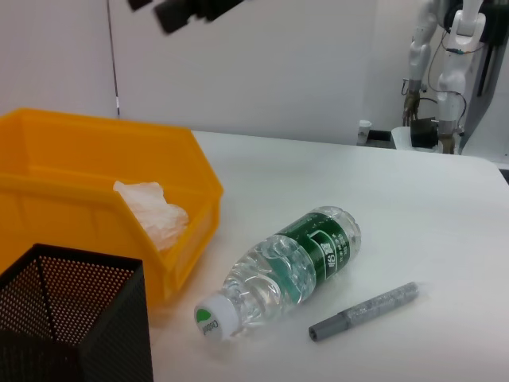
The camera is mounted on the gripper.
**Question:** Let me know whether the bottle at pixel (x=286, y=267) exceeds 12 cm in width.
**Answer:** no

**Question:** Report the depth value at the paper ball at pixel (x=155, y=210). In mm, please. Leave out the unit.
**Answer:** 448

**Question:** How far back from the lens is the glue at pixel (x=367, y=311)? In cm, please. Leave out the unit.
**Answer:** 40.3

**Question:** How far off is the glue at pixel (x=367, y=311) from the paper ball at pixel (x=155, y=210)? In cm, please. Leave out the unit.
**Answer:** 20.6

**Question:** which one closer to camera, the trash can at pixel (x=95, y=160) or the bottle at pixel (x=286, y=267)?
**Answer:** bottle

